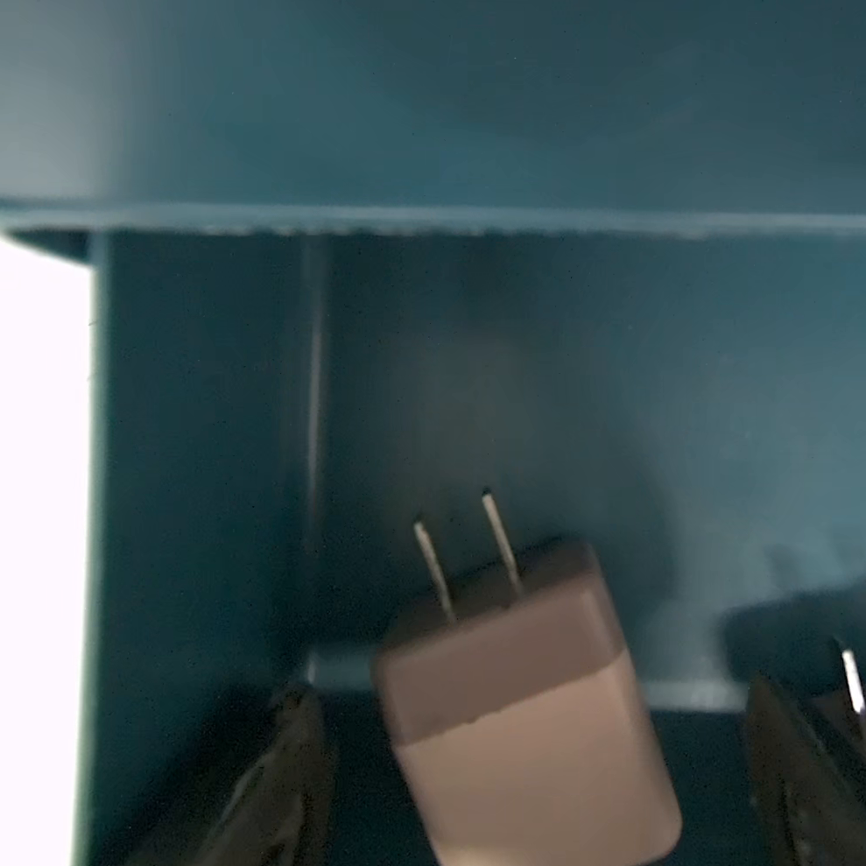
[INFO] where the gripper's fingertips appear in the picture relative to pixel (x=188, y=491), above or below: Below.
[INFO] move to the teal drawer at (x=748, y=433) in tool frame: 48mm right / 21mm up / 42mm forward.
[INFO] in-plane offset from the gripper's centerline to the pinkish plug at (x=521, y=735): 0mm right / 4mm down.
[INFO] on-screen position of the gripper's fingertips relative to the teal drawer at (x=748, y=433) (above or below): Below.
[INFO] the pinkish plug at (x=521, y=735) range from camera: 94mm.
